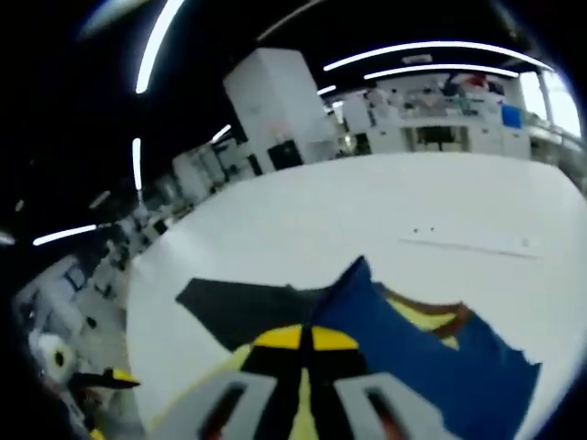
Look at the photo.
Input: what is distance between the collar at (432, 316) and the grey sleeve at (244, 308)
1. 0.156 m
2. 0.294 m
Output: 2
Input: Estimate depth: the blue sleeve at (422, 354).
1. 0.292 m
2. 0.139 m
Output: 2
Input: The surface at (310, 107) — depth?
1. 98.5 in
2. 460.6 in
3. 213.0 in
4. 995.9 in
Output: 1
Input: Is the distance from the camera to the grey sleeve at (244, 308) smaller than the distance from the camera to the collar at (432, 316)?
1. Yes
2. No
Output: 2
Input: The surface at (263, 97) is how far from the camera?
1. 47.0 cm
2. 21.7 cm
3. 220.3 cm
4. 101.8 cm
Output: 3
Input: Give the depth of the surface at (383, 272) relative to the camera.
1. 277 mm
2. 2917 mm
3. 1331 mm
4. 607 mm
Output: 1
